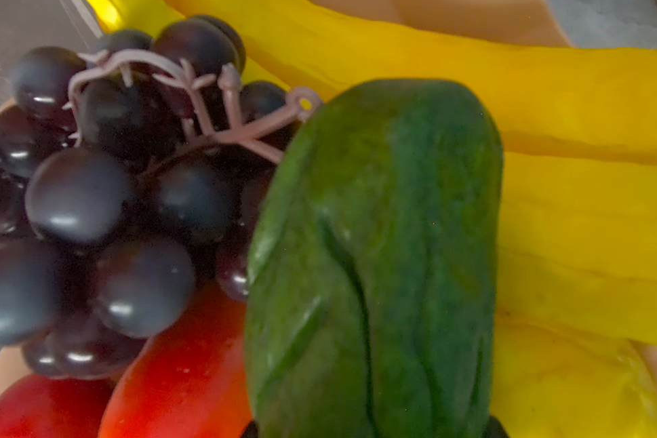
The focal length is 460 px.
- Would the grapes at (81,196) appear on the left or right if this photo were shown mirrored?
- right
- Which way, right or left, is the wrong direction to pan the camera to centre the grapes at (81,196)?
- right
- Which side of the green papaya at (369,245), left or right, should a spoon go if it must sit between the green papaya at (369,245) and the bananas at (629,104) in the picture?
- right
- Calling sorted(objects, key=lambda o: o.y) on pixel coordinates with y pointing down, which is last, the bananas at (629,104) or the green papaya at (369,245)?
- the green papaya
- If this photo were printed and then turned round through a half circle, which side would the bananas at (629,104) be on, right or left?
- left
